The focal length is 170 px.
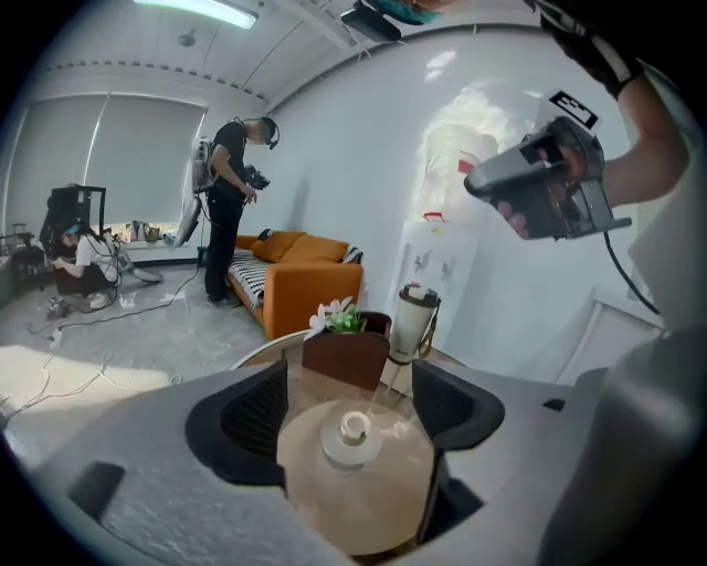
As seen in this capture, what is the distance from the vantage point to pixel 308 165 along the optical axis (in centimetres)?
150.6

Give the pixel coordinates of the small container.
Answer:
(351,433)

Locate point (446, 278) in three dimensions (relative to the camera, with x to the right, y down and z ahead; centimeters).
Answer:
(37.2, -1.1, 60.6)

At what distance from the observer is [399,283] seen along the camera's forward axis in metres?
0.71

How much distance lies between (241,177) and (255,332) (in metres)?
1.19

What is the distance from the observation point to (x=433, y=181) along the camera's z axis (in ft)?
2.04

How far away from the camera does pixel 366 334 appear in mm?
268

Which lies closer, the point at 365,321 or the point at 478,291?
the point at 365,321

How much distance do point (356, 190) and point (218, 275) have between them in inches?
50.21

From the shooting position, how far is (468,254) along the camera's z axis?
54.3 cm

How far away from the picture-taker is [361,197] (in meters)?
1.16

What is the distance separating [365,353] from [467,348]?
0.88 meters

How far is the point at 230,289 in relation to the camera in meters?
1.33

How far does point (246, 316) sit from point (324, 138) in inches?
70.98

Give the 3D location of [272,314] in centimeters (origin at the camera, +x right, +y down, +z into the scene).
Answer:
(-38.2, 16.1, 74.5)

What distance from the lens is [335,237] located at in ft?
4.45

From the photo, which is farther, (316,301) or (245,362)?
(316,301)

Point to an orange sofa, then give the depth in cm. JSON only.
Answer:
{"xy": [293, 276], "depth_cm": 77.0}

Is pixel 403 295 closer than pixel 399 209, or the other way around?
pixel 403 295
